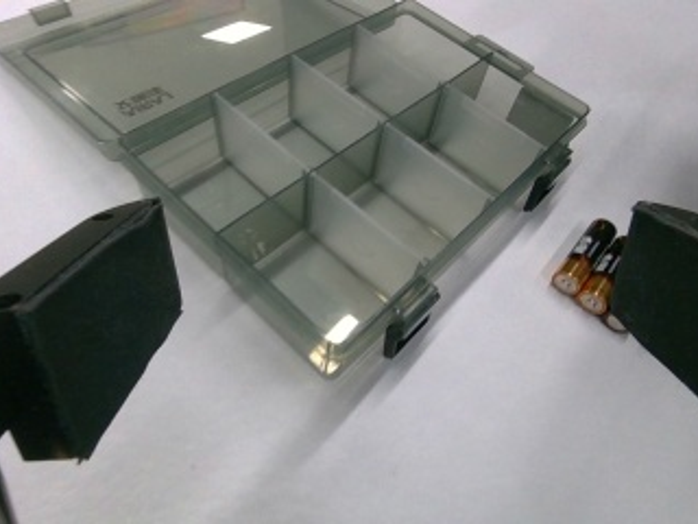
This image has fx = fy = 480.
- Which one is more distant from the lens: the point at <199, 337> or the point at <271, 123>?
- the point at <271, 123>
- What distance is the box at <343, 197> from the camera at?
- 19.4 cm
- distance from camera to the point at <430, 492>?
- 17.6 cm
